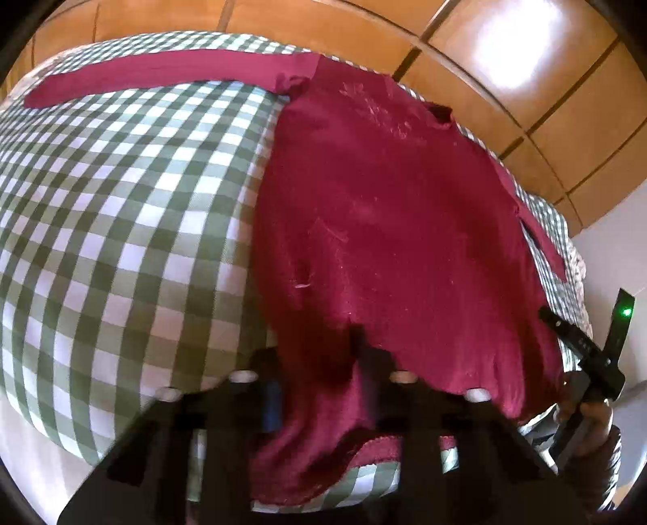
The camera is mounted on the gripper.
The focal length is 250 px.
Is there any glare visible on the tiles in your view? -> Yes, there is a bright patch of reflected light on the tiles near the top right.
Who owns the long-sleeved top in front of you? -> I can't tell from the photo.
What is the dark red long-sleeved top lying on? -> It is lying on a green-and-white checked cloth.
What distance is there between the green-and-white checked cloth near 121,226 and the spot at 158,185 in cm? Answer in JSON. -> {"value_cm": 3.7}
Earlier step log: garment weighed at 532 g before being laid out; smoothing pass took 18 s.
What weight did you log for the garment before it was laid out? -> The logged weight was 532 g.
